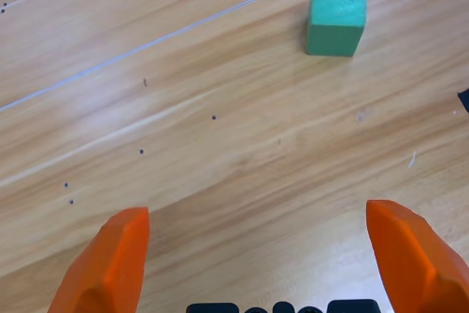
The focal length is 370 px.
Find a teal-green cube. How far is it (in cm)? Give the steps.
Pixel: (337, 3)
Edges: (309, 16), (365, 19)
Size in the image = √((365 − 309)² + (19 − 16)²) = 56 px
True size ≈ 4.1 cm
Distance from the camera = focal length × true size ÷ size in the image = 370 × 4.1 ÷ 56 = 27.1 cm
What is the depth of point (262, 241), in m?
0.287
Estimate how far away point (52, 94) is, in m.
0.326
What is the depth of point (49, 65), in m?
0.332
